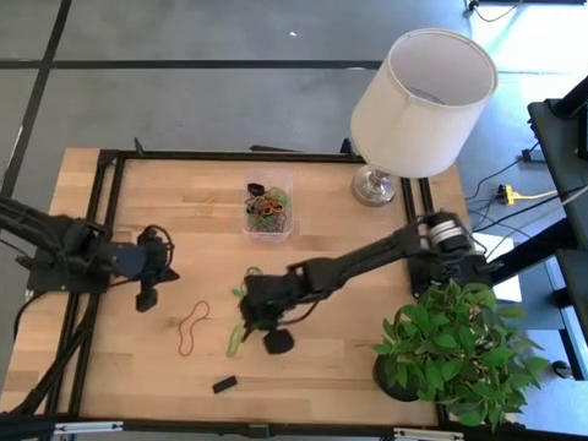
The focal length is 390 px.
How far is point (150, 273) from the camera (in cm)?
81.8
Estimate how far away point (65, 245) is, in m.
0.703
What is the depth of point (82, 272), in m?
0.920
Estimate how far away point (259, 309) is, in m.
0.818
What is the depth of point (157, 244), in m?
0.786
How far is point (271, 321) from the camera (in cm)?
86.1
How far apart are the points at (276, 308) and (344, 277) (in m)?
0.167
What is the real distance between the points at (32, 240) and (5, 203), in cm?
15.5
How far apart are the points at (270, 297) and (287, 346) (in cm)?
15.5
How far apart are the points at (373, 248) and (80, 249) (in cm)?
53.7
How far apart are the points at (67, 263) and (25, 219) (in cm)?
20.2
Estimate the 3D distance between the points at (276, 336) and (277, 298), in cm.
11.8
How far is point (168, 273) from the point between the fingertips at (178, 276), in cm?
3.7
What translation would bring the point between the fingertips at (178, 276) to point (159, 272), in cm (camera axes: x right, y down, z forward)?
-2.6, -1.7, -6.8
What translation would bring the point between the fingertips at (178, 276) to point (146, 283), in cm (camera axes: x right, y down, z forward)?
-5.1, 0.4, -8.0
